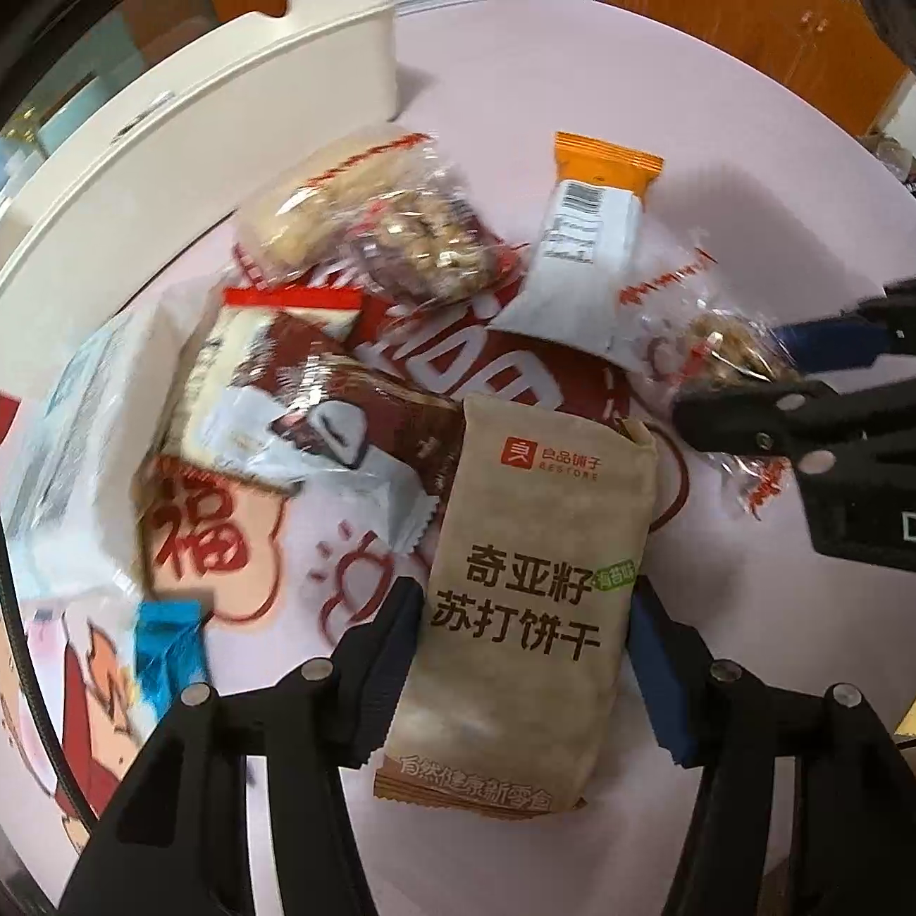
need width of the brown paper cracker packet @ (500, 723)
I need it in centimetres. Approx. 5.4cm.
